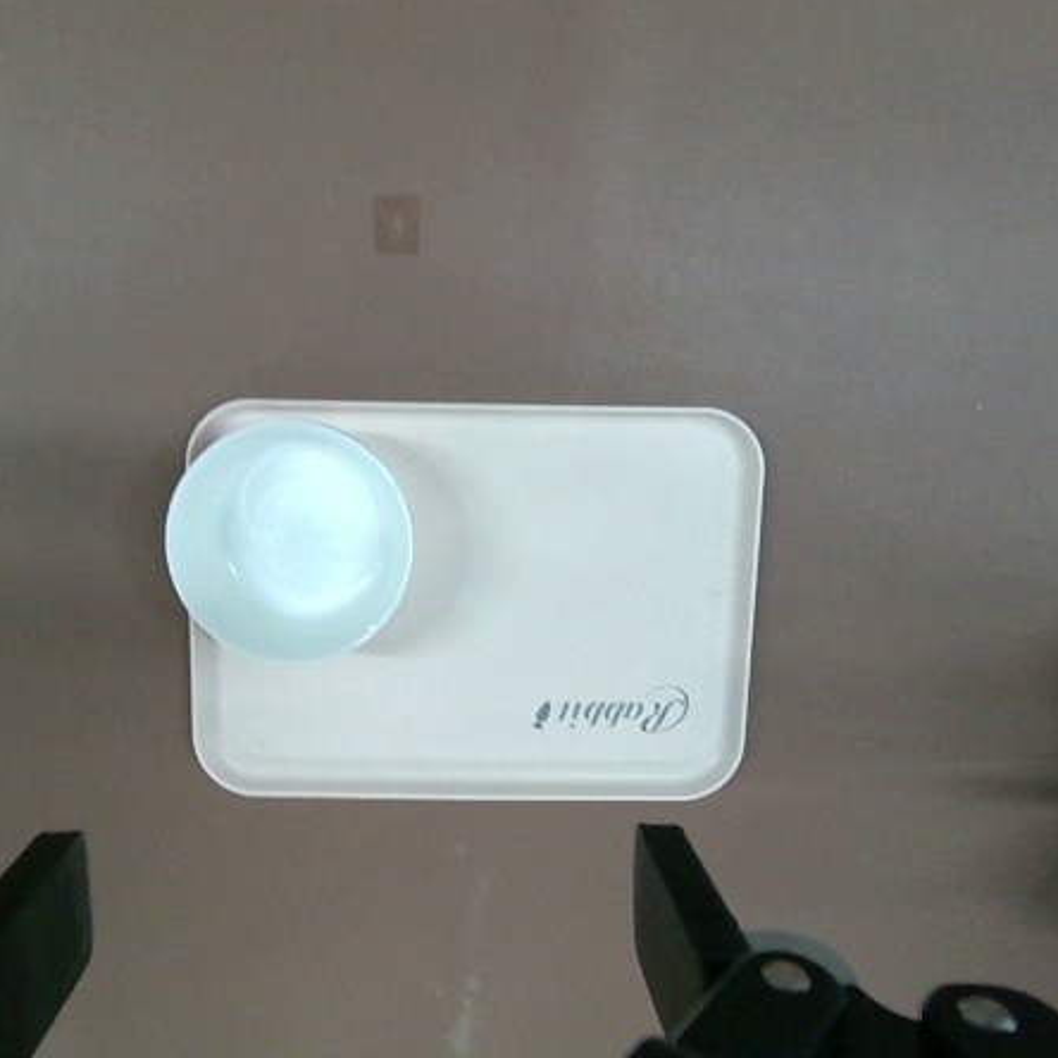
Where, left or right, would the light blue cup near x=287, y=539 be in a top-bottom flipped copy of the picture?
=> Left
For someone standing behind the camera and looking the same way, is the light blue cup near x=287, y=539 to their right or left?
=> Left
